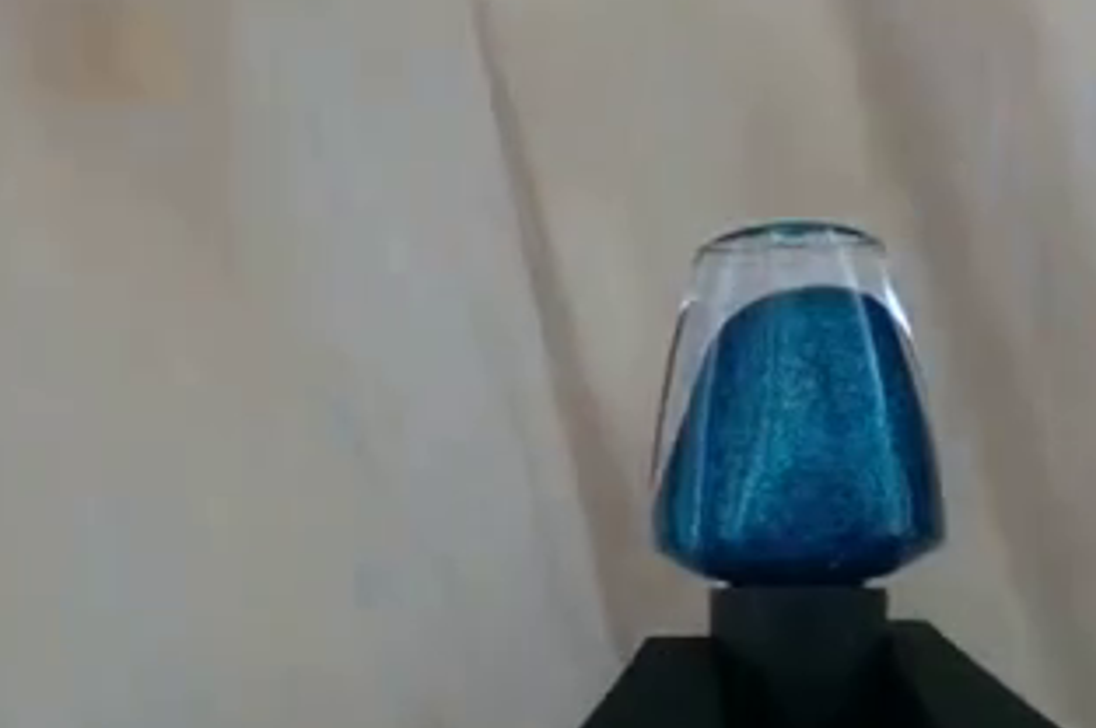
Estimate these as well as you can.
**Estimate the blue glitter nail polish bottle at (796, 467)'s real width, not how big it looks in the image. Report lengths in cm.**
Approx. 2.1 cm

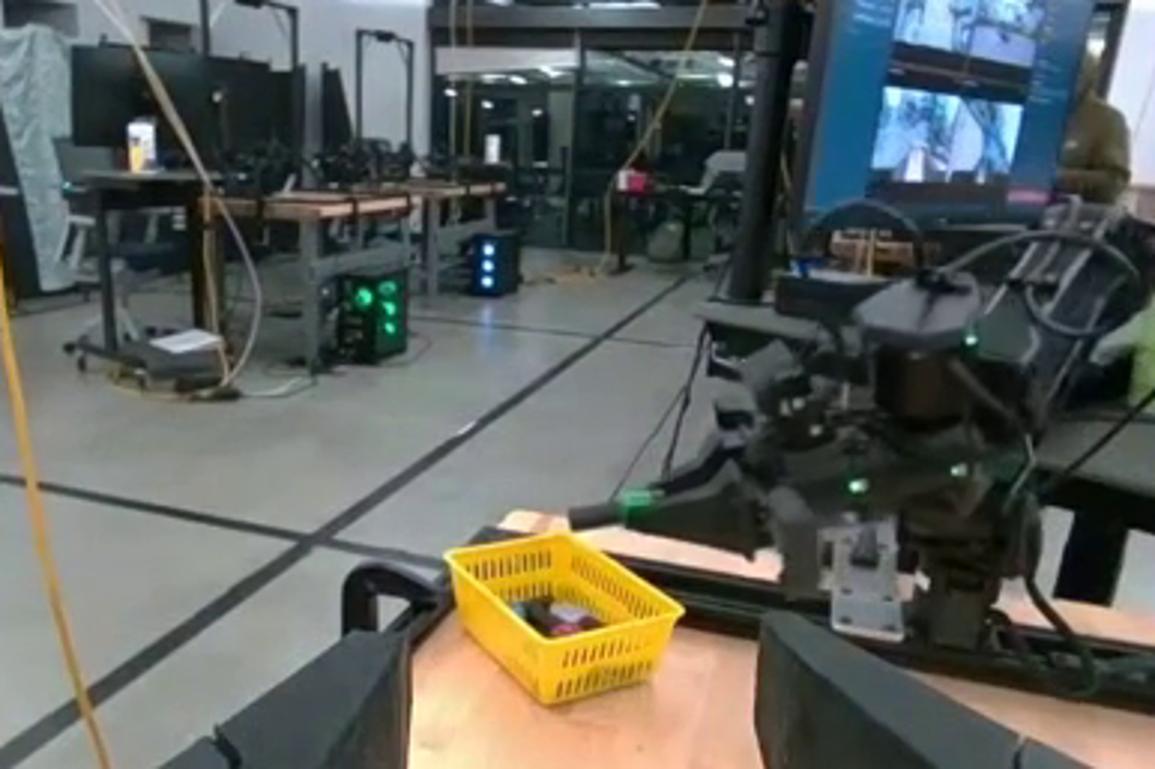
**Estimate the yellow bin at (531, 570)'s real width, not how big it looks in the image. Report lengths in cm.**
Approx. 16.9 cm

